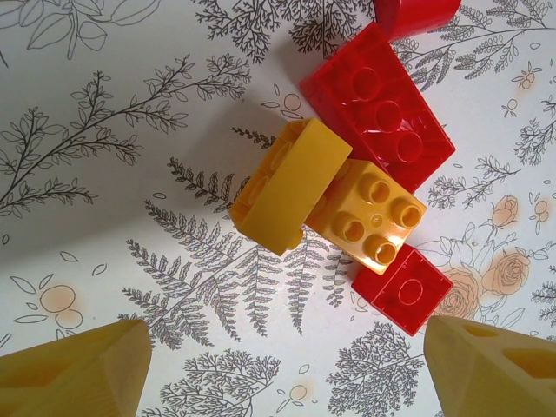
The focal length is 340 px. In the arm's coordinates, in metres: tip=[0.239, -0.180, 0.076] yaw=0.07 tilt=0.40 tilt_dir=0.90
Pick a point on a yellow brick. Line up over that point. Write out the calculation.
Yellow brick: pixel (291, 187)
Where the gripper would land: (247, 264)
Offset right in the image: about 0.011 m
Offset up in the image: about 0.037 m
Image right, in the arm's axes = (cos(yaw), sin(yaw)) = (cos(0.07), sin(0.07)) = (0.998, 0.070)
Image up, in the arm's axes = (-sin(yaw), cos(yaw)) = (-0.070, 0.998)
Move = offset right * image right + offset up * image up = 0.011 * (0.998, 0.070) + 0.037 * (-0.070, 0.998) = (0.008, 0.038) m
Target = tip + move = (0.239, -0.180) + (0.008, 0.038) = (0.247, -0.142) m
Distance to move = sqrt(0.008^2 + 0.038^2) = 0.039 m
Already lined up (within 0.02 m)? 0.039 >= 0.02, so no
